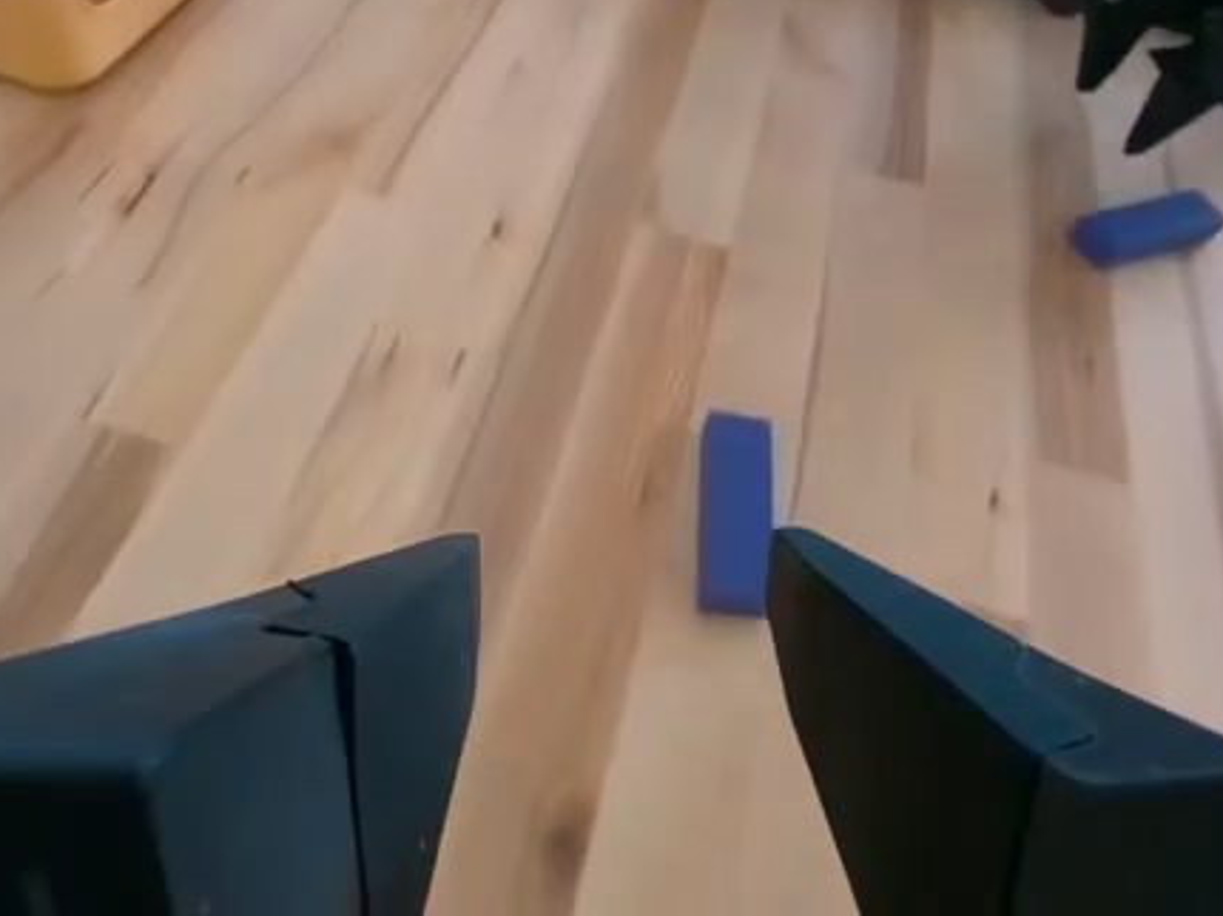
Please check if the blue block at (735, 436)'s width goes beyond 60 millimeters. (Y/N)
=> N
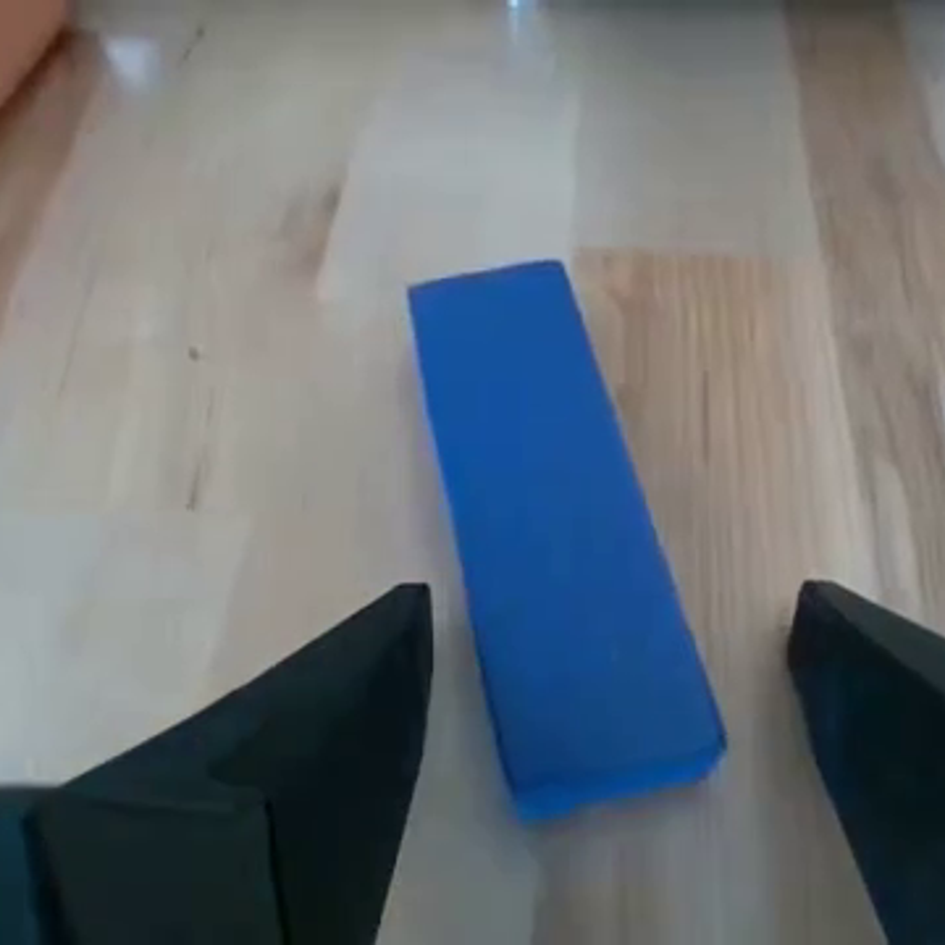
Please check if the dark blue oblong block's width goes beyond 50 millimeters. (Y/N)
=> N
